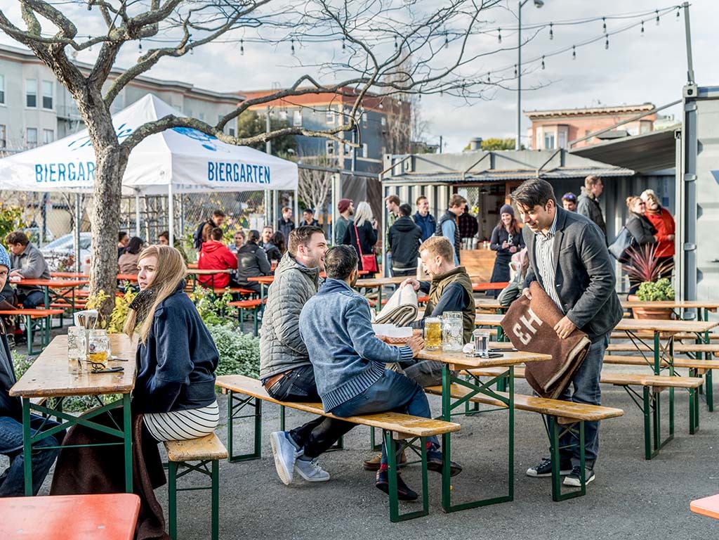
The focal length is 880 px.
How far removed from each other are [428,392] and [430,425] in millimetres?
1038

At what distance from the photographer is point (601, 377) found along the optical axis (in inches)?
247

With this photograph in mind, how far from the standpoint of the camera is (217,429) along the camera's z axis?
6.74m

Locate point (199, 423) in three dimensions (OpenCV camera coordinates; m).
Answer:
(-0.84, 0.81, 4.60)

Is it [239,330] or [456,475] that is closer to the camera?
[456,475]

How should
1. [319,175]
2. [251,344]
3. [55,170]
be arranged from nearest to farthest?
[251,344], [55,170], [319,175]

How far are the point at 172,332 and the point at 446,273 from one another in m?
1.97

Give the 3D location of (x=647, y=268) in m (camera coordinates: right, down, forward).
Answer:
(3.69, -0.02, 11.23)

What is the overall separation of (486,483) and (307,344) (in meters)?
1.43

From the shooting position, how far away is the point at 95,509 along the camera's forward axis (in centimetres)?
263

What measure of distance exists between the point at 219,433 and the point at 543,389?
2537 mm

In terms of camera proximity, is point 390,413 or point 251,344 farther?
point 251,344

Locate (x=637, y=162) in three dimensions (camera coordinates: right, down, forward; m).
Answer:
(4.91, -1.89, 15.44)

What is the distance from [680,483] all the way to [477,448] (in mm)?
1408

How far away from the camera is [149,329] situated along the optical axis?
4.51m

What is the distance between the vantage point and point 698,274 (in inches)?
361

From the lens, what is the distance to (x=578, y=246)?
17.2 ft

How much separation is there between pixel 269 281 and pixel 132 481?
25.0 feet

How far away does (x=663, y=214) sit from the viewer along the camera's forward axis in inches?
457

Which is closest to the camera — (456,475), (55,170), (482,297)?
(456,475)

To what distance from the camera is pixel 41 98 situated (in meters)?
48.8

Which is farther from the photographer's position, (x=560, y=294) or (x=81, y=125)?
(x=81, y=125)

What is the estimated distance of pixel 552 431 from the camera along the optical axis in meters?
5.14
